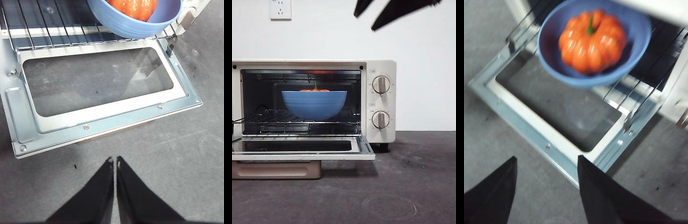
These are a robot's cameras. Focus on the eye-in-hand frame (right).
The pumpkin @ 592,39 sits 18.0 centimetres from the gripper's fingertips.
